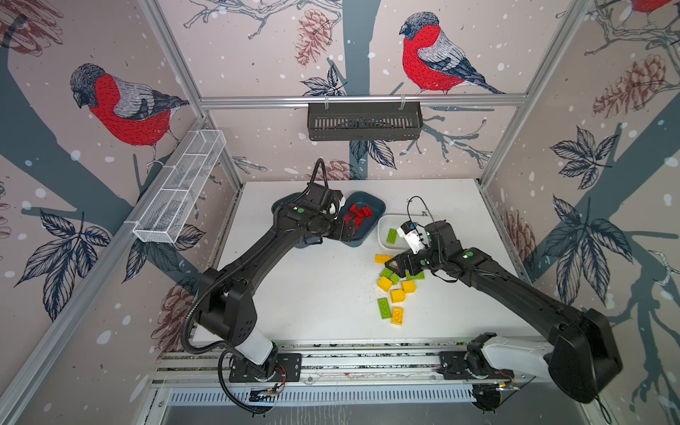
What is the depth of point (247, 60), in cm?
88.6
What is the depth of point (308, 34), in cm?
83.2
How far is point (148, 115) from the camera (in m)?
0.76
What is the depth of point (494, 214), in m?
1.19
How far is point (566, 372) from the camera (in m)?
0.42
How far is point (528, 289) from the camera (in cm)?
49.6
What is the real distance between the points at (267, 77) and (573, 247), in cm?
113.2
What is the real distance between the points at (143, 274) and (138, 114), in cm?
44.4
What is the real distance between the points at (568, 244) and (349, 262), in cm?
70.4
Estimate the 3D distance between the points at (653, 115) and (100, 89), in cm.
124.5
